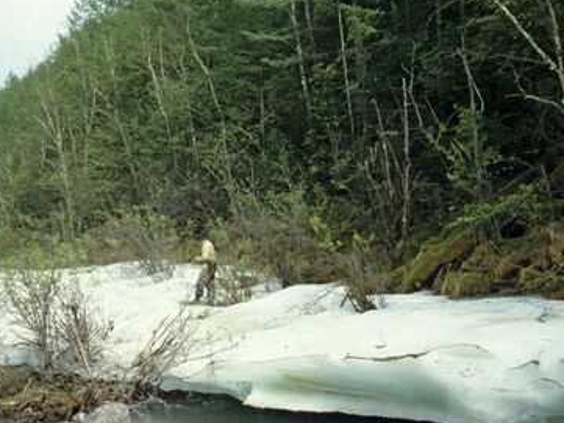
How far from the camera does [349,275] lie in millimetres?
10435

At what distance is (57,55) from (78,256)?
3252cm

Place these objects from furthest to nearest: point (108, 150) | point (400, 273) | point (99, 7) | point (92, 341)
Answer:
point (99, 7), point (108, 150), point (400, 273), point (92, 341)

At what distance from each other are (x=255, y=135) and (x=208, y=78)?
4208 mm

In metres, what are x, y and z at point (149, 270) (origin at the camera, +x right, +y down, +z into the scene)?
(-3.29, 1.47, 17.45)

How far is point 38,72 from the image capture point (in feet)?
172

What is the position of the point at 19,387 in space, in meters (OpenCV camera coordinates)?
(-3.77, 2.54, 9.88)

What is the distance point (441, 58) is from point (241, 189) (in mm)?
7076

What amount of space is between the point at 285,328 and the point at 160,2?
2527 cm

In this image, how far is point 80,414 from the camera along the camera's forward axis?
8917mm

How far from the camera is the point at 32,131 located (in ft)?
128

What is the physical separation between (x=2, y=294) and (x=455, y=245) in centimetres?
750

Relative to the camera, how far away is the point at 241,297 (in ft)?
43.1

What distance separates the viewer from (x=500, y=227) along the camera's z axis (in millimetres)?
11933

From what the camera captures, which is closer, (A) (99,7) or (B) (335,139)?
(B) (335,139)

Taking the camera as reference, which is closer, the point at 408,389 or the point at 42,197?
the point at 408,389

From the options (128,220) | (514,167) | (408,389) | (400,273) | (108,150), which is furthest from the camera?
(108,150)

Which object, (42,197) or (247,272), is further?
(42,197)

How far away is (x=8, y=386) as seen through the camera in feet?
32.6

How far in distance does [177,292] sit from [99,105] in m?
21.7

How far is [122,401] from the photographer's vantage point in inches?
362

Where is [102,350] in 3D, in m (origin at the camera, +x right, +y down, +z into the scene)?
(-2.60, 2.02, 10.10)

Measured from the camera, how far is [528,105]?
47.9 feet
